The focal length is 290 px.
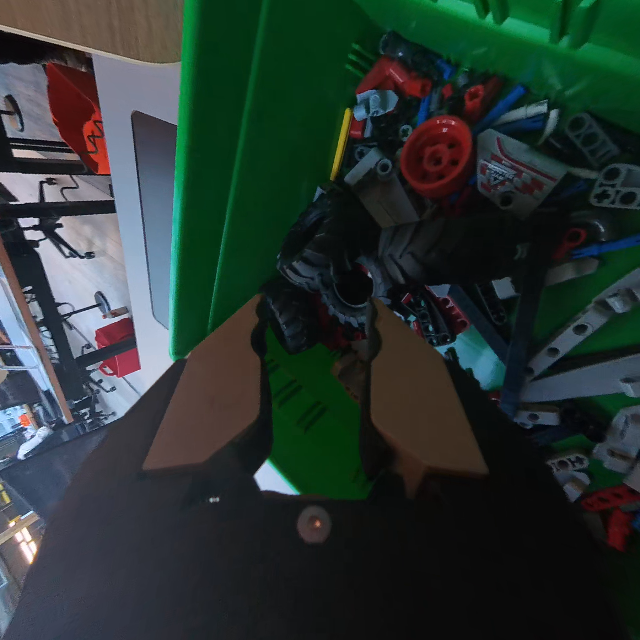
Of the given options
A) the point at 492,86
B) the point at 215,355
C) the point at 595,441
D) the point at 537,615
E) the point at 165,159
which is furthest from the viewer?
the point at 165,159

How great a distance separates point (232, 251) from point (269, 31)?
9.7 centimetres

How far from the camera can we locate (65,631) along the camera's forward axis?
3.8cm

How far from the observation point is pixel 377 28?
0.468 feet

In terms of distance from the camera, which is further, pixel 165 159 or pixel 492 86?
pixel 165 159

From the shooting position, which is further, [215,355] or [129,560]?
[215,355]

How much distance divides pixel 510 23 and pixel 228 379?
139 millimetres

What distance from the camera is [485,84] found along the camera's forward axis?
0.13m

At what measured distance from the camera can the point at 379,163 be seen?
158 millimetres

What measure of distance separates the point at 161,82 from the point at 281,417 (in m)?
0.30

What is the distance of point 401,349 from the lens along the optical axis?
0.10 m

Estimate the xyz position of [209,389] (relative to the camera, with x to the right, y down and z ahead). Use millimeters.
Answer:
(-32, 20, 81)

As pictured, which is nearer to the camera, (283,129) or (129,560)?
(129,560)

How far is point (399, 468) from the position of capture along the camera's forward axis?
0.217ft

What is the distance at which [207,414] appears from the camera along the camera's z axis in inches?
2.88

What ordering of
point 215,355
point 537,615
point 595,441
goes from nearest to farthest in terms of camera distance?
1. point 537,615
2. point 215,355
3. point 595,441

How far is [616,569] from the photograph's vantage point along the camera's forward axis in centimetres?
15.5

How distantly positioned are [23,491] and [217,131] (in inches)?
54.96

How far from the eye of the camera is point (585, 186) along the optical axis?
0.12 meters

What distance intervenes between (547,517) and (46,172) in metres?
1.87

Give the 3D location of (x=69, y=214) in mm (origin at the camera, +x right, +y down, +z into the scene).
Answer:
(-1249, -520, 1426)

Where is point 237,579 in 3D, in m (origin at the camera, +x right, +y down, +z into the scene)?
(-0.013, 0.040, 0.043)

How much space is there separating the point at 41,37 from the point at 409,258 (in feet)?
0.54
